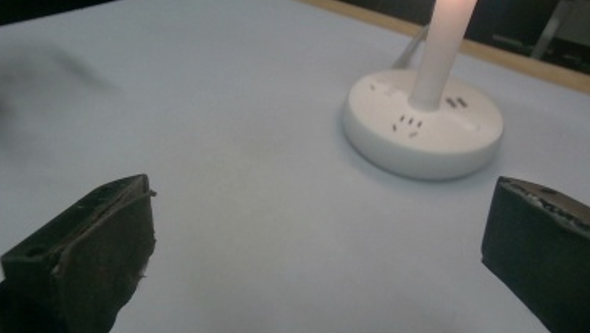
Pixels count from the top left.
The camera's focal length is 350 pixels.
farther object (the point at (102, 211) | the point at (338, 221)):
The point at (338, 221).
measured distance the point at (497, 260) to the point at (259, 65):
0.321m.
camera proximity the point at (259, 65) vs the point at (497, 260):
The point at (497, 260).
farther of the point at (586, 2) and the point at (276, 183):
The point at (586, 2).
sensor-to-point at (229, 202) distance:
0.227m.
